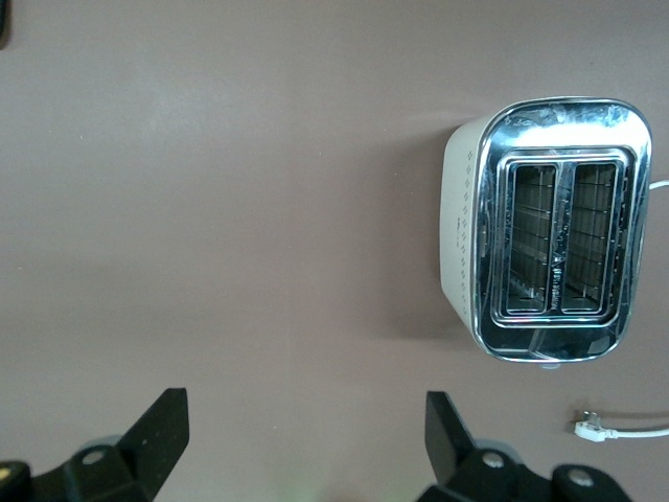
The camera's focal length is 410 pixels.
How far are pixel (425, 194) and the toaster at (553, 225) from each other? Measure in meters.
0.20 metres
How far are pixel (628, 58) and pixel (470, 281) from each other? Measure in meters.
0.38 metres
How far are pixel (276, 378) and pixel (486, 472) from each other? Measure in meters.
0.55 metres
